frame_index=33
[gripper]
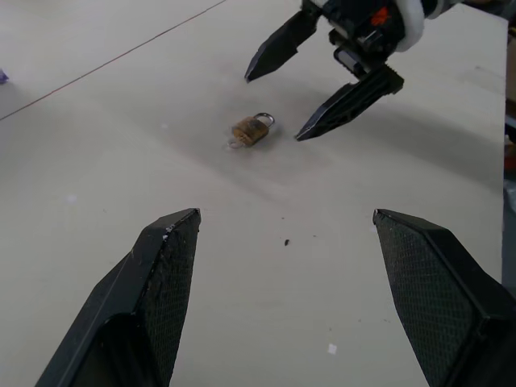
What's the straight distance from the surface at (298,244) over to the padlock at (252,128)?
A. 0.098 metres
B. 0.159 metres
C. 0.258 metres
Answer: A. 0.098 metres
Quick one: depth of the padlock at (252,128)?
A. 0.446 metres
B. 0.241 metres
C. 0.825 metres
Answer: B. 0.241 metres
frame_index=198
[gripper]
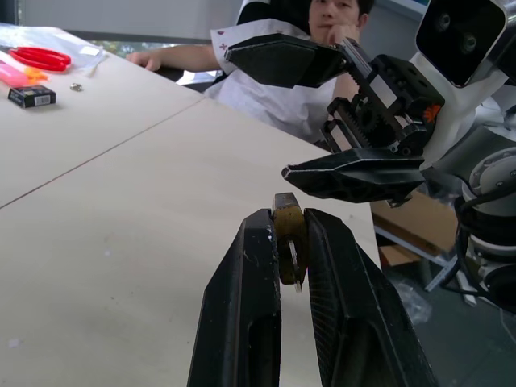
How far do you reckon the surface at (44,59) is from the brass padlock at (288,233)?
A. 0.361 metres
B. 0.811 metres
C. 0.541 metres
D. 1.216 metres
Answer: C. 0.541 metres
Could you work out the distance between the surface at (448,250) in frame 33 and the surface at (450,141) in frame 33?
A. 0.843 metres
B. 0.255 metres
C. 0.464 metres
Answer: B. 0.255 metres
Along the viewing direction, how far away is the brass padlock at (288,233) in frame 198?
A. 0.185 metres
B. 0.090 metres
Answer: B. 0.090 metres
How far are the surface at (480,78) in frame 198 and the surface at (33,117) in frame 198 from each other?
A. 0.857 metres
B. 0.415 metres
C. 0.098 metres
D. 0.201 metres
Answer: B. 0.415 metres
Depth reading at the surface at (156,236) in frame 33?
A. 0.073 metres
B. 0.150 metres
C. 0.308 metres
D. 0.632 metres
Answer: A. 0.073 metres
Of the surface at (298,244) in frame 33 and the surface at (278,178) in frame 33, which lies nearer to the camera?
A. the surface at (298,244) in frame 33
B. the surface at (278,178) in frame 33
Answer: A. the surface at (298,244) in frame 33
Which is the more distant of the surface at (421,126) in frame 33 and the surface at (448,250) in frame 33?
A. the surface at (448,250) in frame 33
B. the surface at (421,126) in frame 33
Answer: B. the surface at (421,126) in frame 33
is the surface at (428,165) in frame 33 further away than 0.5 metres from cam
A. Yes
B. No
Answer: B. No
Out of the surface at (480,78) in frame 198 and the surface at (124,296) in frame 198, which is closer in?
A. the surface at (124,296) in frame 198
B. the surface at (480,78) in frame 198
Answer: B. the surface at (480,78) in frame 198
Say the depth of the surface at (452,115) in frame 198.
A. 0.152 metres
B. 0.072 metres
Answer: A. 0.152 metres
